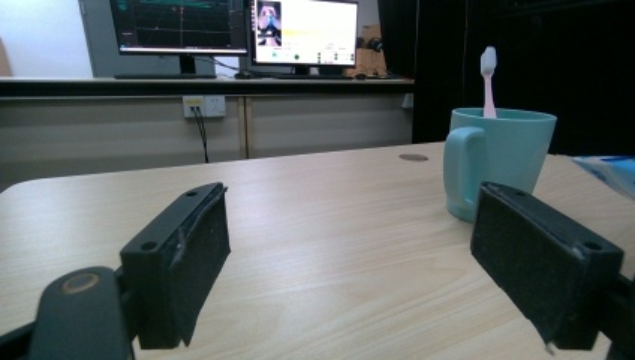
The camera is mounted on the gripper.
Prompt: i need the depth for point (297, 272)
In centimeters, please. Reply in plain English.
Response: The depth of point (297, 272) is 23.1 cm.

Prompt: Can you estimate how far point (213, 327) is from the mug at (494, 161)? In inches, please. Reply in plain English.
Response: A string stretched from the mug at (494, 161) to point (213, 327) would measure 9.9 in.

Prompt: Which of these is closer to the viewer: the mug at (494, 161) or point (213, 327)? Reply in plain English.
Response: Weighing the mug at (494, 161) against point (213, 327) for camera distance, the nearer is point (213, 327).

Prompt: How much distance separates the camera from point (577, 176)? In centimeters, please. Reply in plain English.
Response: The distance from the camera to point (577, 176) is 45.2 cm.

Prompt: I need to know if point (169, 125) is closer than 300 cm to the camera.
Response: yep

